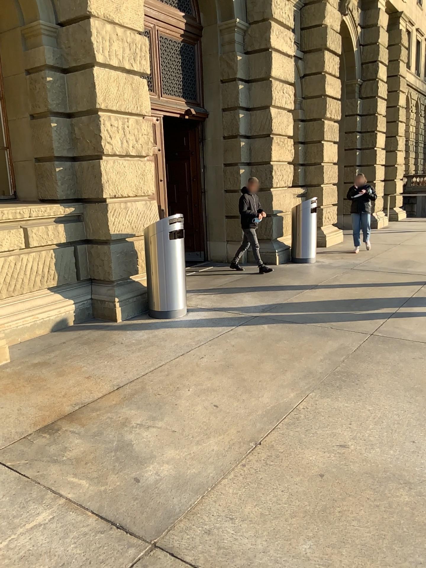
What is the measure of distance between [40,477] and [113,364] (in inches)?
70.0

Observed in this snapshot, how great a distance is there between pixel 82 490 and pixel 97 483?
93 mm

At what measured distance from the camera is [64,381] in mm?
4078

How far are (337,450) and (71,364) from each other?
2.69 meters

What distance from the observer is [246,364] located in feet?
14.2

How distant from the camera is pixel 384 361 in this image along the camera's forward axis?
4.17 m

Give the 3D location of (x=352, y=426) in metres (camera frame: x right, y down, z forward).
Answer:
(0.95, 1.00, 3.17)

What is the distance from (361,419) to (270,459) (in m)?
0.80

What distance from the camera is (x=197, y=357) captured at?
14.9 ft

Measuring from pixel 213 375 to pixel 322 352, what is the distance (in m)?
1.11

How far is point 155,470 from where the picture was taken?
2.78m

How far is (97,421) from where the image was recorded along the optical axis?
11.0 feet

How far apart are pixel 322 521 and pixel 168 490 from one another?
32.6 inches

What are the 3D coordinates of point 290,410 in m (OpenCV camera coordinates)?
(0.57, 0.96, 3.42)

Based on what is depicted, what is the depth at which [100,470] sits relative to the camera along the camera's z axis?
110 inches

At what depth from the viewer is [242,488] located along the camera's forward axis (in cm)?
260

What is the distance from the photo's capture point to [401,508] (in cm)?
240

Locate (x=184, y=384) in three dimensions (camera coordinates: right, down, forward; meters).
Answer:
(-0.23, 0.89, 3.95)
